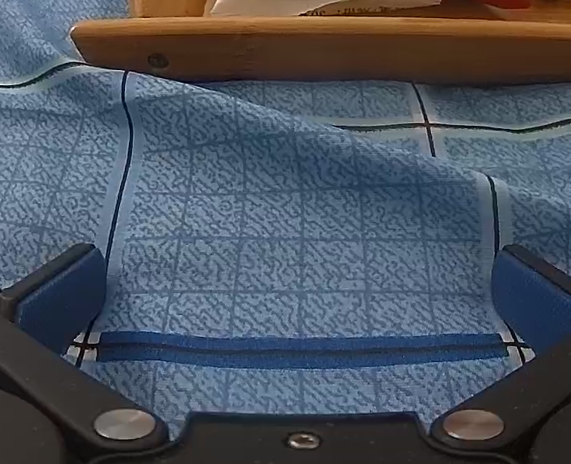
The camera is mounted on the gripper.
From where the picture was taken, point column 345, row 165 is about 0.17 meters away.
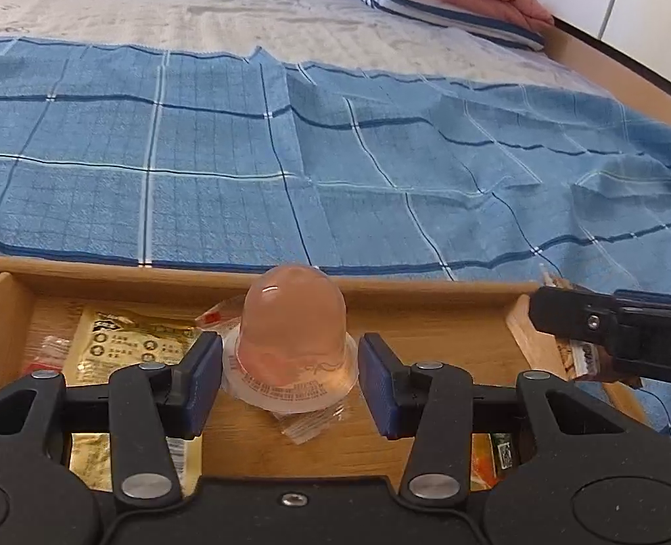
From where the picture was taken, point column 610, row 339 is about 0.14 meters away.
